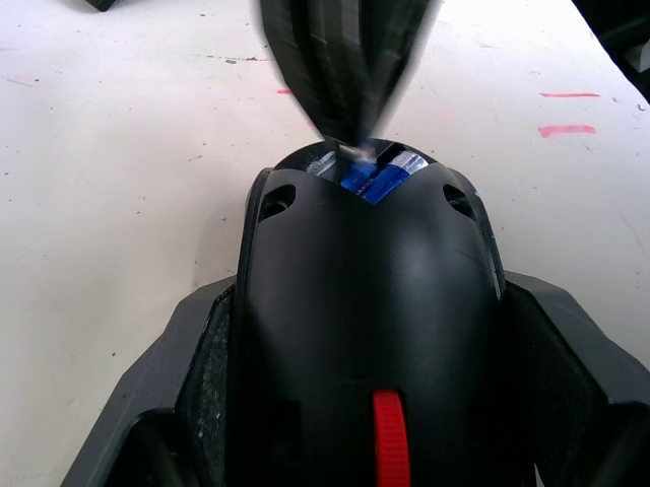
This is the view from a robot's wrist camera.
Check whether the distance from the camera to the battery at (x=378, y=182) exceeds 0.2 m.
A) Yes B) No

B)

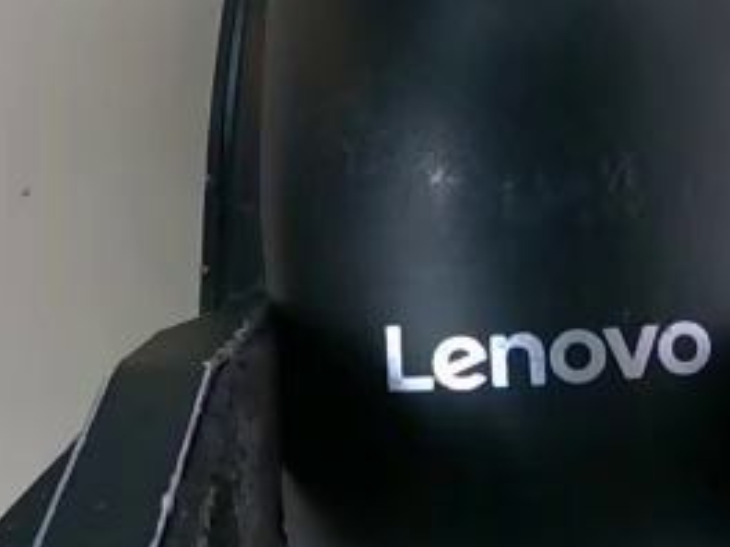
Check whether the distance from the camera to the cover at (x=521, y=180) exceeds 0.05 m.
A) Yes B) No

A)

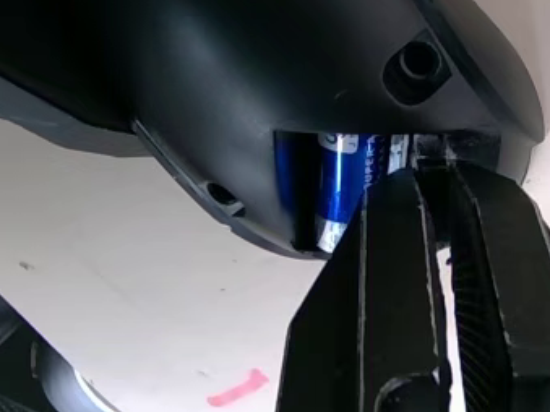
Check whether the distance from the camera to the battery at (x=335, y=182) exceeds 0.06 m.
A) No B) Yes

B)

